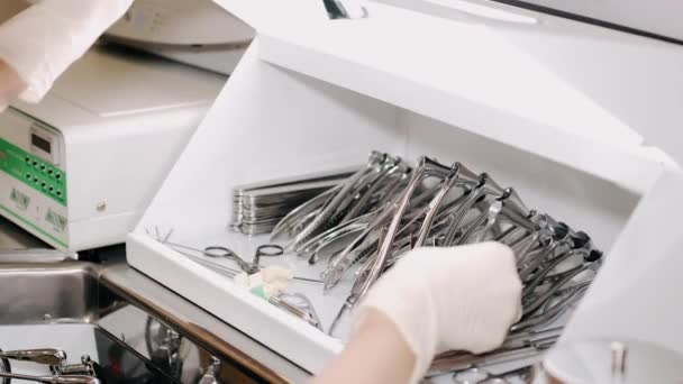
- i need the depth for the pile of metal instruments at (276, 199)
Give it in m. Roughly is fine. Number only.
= 1.3
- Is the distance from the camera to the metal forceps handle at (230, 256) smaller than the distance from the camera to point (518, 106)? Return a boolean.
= false
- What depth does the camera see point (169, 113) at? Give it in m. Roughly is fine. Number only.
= 1.4
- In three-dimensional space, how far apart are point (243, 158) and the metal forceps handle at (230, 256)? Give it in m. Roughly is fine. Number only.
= 0.1
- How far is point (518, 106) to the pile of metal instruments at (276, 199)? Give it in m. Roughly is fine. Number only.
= 0.3
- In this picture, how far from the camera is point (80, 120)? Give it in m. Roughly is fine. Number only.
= 1.3
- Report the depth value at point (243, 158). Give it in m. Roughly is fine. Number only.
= 1.3
